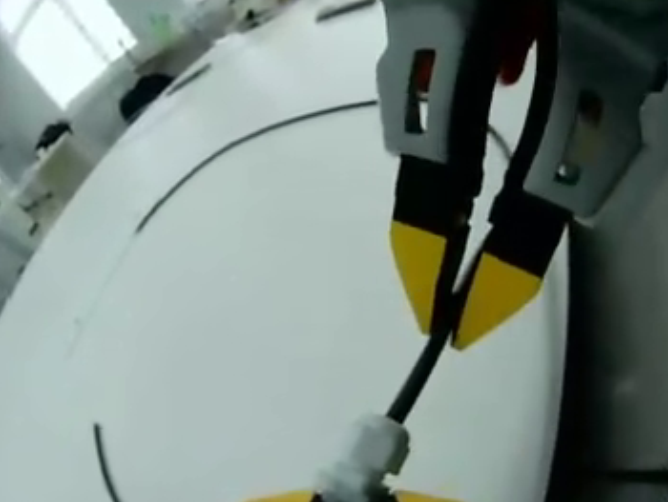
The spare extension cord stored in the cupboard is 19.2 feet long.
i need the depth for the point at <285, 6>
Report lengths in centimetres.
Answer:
134
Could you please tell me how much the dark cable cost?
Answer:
Sorry, I can't tell from the photo.
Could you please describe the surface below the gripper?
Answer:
It is a smooth, white surface that looks like a tabletop.
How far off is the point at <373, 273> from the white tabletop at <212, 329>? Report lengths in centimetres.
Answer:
16
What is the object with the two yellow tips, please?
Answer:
It appears to be a robotic gripper with yellow-tipped jaws.
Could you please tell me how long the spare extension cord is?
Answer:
The spare extension cord is 19.2 feet long.
